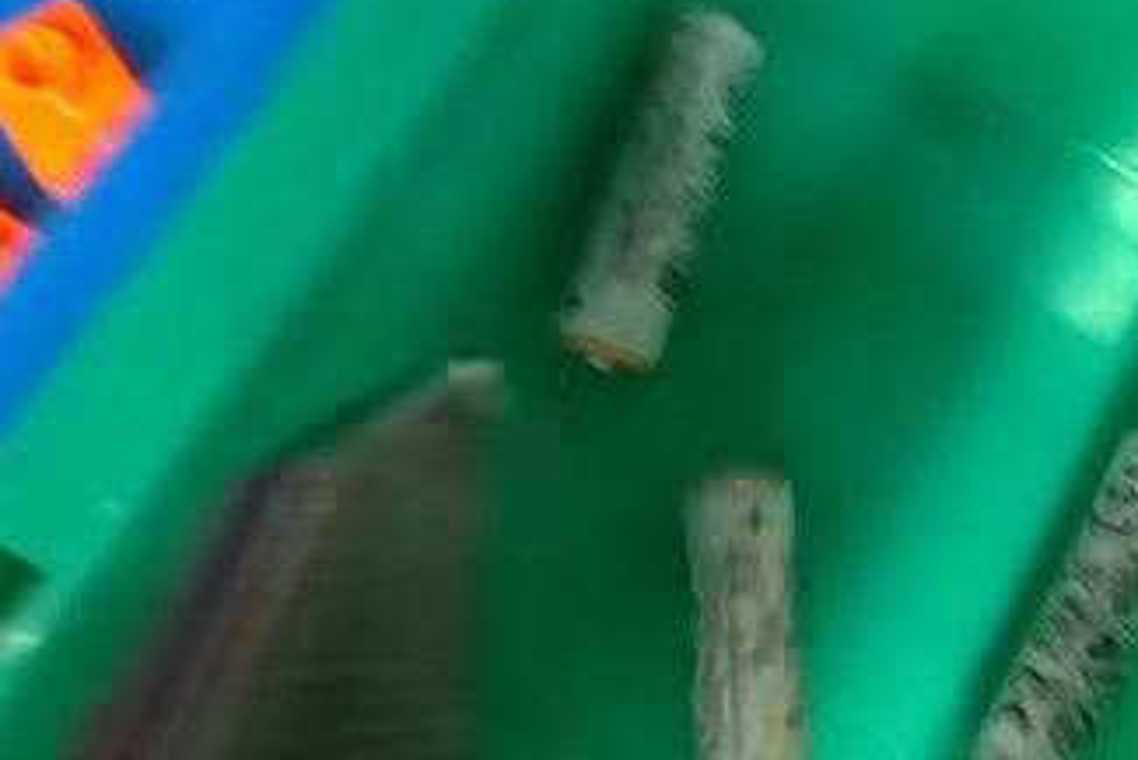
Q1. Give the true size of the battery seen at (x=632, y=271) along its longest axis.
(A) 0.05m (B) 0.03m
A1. A

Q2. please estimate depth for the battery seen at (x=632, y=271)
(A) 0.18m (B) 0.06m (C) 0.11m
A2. A

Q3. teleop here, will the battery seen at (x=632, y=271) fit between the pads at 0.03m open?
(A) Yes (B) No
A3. A

